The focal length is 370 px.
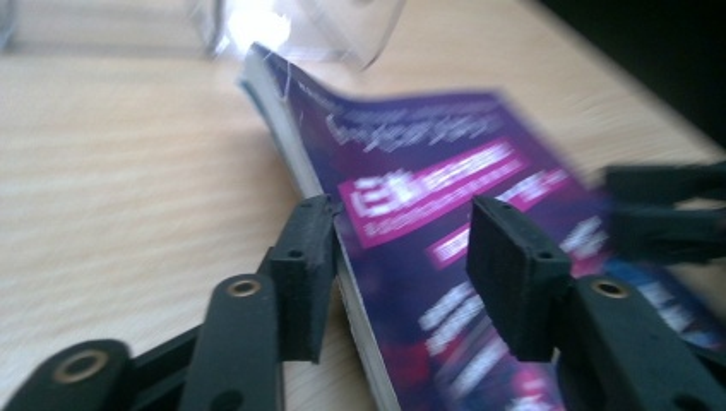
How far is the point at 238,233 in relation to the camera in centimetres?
13.3

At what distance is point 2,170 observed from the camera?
0.119 meters

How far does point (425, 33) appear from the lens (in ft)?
0.973

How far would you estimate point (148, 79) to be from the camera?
16.5 centimetres

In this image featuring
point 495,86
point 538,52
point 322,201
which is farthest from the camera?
point 538,52

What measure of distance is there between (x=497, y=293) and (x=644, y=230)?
11.2cm

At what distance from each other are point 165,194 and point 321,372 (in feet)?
0.270

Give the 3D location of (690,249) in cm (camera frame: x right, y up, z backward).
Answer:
(13.1, -1.7, -14.8)

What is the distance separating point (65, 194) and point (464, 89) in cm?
23.2

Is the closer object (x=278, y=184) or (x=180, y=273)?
(x=180, y=273)

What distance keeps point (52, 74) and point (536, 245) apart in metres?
0.187

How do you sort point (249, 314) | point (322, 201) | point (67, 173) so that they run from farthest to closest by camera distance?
point (67, 173) → point (322, 201) → point (249, 314)

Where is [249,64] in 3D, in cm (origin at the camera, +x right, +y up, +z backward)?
(-4.4, 5.5, -14.3)

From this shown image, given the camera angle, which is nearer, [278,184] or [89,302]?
[89,302]

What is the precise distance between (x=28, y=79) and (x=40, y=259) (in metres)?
0.083

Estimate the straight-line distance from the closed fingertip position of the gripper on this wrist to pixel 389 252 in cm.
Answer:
2.6

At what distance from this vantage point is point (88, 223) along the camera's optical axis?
0.386 ft

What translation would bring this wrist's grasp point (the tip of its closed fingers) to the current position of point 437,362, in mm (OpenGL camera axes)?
(14, -42, -3)

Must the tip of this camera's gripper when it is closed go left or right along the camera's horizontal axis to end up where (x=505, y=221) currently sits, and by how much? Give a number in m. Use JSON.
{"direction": "right", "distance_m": 0.023}

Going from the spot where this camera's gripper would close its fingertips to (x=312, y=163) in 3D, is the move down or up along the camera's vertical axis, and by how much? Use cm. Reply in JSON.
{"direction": "up", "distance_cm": 2.2}

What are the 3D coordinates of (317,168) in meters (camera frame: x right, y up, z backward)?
(-0.016, 0.013, -0.127)

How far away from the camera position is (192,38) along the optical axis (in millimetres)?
193

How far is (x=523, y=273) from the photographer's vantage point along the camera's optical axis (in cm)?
7.2

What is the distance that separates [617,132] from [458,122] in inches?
7.28

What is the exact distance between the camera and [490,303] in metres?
0.087

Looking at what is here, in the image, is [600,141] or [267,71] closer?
[267,71]

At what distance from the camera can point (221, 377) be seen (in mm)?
48
